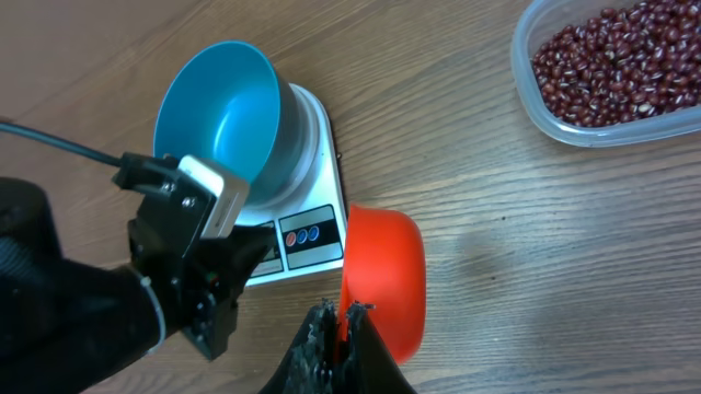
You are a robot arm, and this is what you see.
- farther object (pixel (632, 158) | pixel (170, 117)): Pixel (170, 117).
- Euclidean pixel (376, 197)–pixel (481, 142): 111 millimetres.
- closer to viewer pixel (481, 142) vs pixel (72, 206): Pixel (481, 142).
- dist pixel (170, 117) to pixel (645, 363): 464 millimetres.
